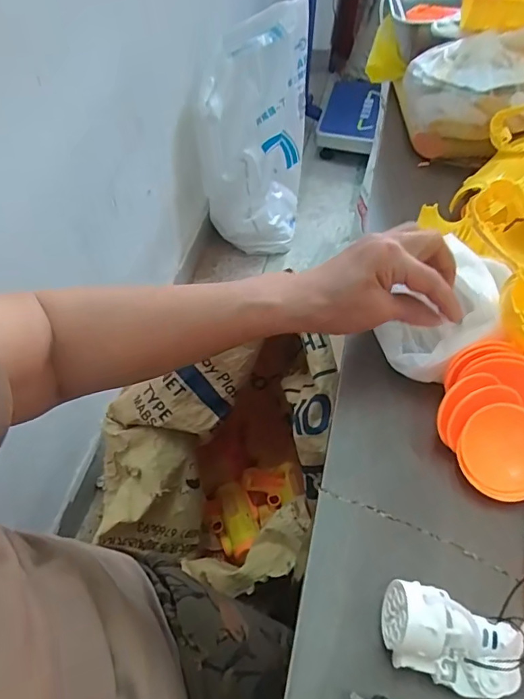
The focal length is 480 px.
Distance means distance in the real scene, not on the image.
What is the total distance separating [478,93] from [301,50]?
989 millimetres

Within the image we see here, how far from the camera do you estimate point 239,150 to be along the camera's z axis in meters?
1.294

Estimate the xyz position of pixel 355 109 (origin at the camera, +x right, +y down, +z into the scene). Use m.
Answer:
(0.333, -0.857, 1.761)

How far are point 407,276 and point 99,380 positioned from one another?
9.03 inches

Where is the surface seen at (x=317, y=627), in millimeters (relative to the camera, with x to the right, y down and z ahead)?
(31, 157, 269)

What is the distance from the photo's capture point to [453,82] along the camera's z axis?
0.492 metres

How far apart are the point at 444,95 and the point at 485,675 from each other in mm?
494

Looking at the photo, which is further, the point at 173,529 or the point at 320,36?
the point at 320,36

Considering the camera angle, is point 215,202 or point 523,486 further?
point 215,202

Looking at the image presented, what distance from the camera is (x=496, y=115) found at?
0.479 m

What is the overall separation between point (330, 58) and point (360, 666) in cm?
233.5

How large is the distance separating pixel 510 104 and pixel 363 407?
0.348 meters

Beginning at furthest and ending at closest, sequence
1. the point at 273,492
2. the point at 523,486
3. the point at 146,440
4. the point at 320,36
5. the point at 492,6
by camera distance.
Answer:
the point at 320,36
the point at 273,492
the point at 146,440
the point at 492,6
the point at 523,486

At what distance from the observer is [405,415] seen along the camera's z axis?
35.5cm

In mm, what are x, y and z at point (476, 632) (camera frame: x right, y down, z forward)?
(111, 148, 251)

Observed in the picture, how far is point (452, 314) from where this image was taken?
34.0 cm

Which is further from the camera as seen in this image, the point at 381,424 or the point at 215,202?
the point at 215,202

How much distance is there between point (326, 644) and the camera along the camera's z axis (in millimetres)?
266

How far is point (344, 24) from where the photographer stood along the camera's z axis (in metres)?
2.019

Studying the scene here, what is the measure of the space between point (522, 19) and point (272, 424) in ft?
2.260

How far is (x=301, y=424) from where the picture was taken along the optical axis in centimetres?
58.6

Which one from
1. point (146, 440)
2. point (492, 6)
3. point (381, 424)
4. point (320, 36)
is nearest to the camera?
point (381, 424)

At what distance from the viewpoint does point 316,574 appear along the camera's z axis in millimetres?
284
